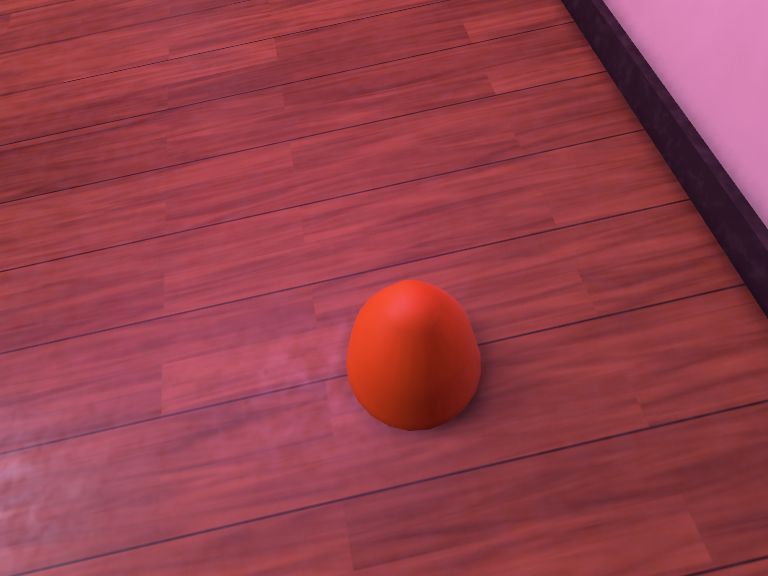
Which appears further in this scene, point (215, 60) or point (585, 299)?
point (215, 60)

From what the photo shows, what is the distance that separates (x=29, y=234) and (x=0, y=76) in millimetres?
755

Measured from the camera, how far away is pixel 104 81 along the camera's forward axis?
4.417 ft

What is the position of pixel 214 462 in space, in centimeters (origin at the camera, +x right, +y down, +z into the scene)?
(-35.4, 36.5, 83.1)

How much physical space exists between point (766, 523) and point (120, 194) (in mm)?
1660

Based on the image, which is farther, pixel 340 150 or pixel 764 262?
pixel 340 150

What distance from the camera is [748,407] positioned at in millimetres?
796

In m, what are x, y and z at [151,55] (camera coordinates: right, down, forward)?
(-0.809, -0.809, 1.383)

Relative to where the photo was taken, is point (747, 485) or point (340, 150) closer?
point (747, 485)

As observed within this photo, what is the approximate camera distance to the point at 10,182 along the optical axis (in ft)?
3.916

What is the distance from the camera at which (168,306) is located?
98.6 centimetres

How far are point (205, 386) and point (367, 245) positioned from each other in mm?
503

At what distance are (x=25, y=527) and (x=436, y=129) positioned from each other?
4.385 ft

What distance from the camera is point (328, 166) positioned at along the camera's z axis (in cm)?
112.5

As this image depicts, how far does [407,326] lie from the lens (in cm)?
56.0

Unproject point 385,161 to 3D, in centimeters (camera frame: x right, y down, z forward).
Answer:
(0.4, -35.5, 111.7)

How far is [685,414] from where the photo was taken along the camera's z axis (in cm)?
80.0

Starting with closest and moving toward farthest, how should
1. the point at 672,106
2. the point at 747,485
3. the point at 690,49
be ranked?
the point at 747,485 < the point at 690,49 < the point at 672,106

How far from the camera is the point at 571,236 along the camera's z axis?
0.979m

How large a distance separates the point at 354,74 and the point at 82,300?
3.322 feet

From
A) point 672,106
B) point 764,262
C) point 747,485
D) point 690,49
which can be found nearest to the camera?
point 747,485

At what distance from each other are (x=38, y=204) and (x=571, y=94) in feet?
5.191

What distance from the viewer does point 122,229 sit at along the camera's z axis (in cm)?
109.2
